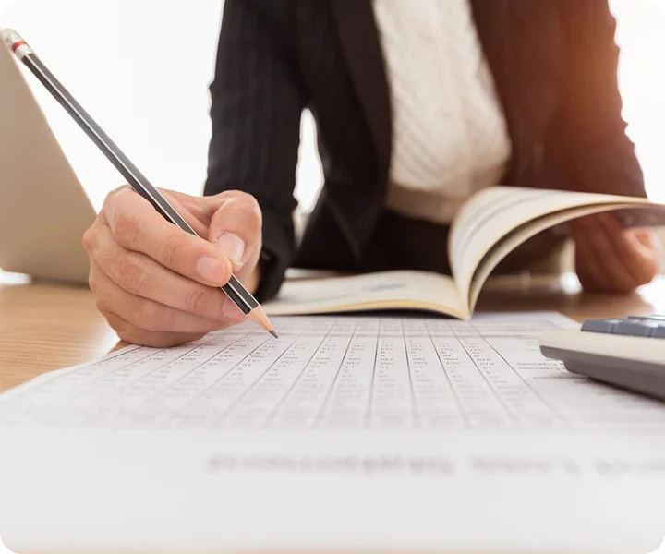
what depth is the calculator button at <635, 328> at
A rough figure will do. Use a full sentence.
The estimated depth of the calculator button at <635, 328> from the camera is 13 in.

